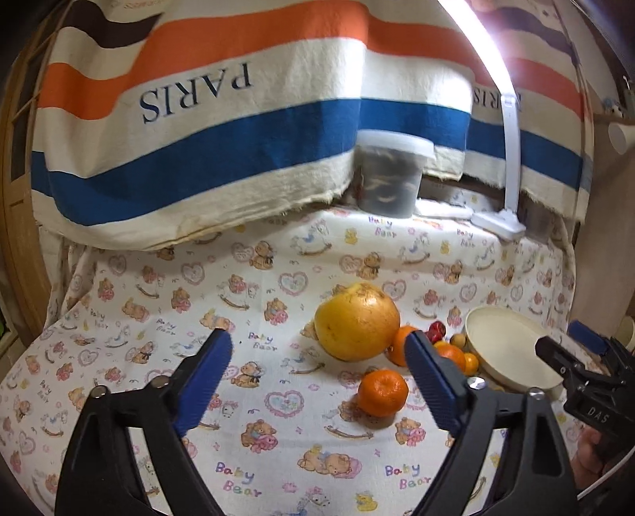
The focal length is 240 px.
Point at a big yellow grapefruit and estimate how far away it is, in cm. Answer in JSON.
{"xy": [358, 323], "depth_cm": 22.1}
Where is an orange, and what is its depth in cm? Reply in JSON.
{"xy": [382, 393], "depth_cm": 18.0}
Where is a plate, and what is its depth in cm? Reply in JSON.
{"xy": [501, 335], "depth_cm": 28.9}
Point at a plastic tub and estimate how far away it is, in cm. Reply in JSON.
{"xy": [395, 160], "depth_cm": 26.1}
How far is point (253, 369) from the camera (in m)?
0.235
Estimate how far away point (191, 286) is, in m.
0.291
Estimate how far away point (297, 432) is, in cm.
17.1
